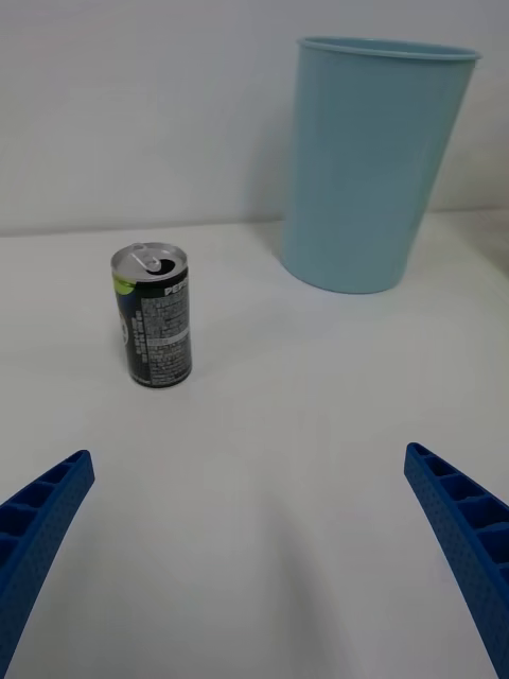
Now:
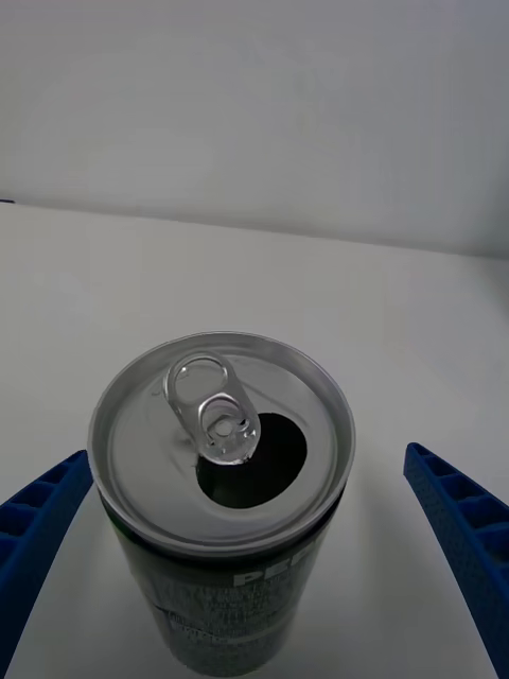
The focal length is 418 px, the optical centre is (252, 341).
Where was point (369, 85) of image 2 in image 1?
[164, 135]
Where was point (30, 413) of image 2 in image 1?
[25, 341]
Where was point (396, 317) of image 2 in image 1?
[212, 260]
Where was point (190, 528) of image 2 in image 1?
[151, 279]
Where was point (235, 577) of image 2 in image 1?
[165, 292]
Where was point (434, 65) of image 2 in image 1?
[196, 122]
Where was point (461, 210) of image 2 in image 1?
[235, 197]
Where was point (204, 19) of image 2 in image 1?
[56, 106]
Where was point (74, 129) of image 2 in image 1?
out of view
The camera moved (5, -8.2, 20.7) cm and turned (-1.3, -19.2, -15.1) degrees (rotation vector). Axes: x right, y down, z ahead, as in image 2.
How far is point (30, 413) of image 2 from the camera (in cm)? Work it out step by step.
Same point in image 1: (25, 341)
Lens distortion: small
Without the rotation = (25, 341) rotated by (1.3, 19.2, 15.1) degrees = (190, 296)
Parallax in x = 190 − 30 = 160 px
Pixels from centre = 190 − 252 = -62 px
Depth = (focal length × move right − pixels from centre × move ahead) / parallax = (418 × 5 − (-62) × 20.7) / 160 = (2090 − (-1283.4)) / 160 = 3373.4 / 160 = 21.1 cm
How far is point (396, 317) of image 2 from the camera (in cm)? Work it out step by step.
Same point in image 1: (212, 260)
Lens distortion: small
Without the rotation = (212, 260) rotated by (1.3, 19.2, 15.1) degrees = (378, 258)
Parallax in y = 258 − 317 = -59 px
Pixels from centre = 258 − 341 = -83 px
Depth = (focal length × move down − pixels from centre × move ahead) / parallax = (418 × (-8.2) − (-83) × 20.7) / (-59) = (-3427.6 − (-1718.1)) / (-59) = -1709.5 / (-59) = 29.0 cm
